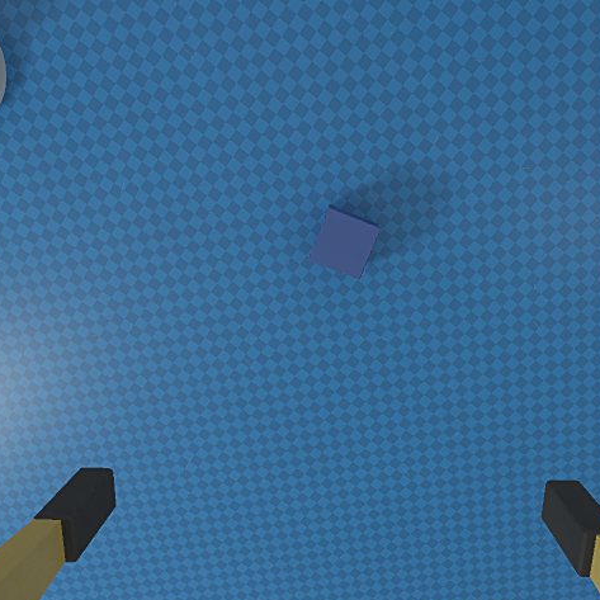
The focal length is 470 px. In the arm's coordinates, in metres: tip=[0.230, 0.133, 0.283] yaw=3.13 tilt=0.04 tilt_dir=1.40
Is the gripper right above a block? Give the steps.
Block: at (344, 242)
Spot straight below the gripper: (335, 273)
Error right in the picture: about 0.006 m
Error up in the picture: about 0.029 m
Picture right, in the arm's axes = (cos(yaw), sin(yaw)) = (cos(3.13), sin(3.13)) = (-1.000, 0.012)
Picture up, in the arm's axes = (-sin(yaw), cos(yaw)) = (-0.012, -1.000)
Move = error right * picture right + error up * picture up = 0.006 * (-1.000, 0.012) + 0.029 * (-0.012, -1.000) = (-0.006, -0.029) m
Goal = tip + move = (0.230, 0.133) + (-0.006, -0.029) = (0.224, 0.104) m
Length of the move = sqrt((-0.006)^2 + (-0.029)^2) = 0.030 m
Lined up (within 0.02 m)? 0.030 >= 0.02, so no
